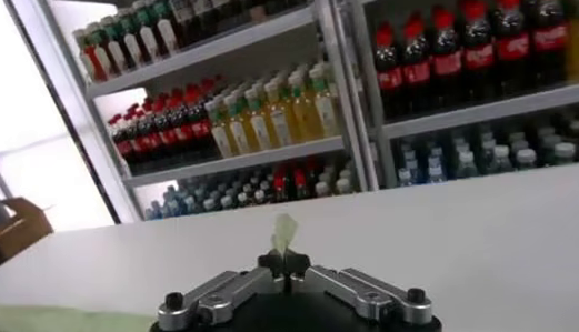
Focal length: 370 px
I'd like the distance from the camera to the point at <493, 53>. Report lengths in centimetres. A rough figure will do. 91cm
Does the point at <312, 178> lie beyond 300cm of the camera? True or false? false
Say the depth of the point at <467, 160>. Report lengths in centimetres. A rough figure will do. 100cm
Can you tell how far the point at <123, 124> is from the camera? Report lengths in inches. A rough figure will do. 53in
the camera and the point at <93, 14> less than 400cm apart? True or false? true
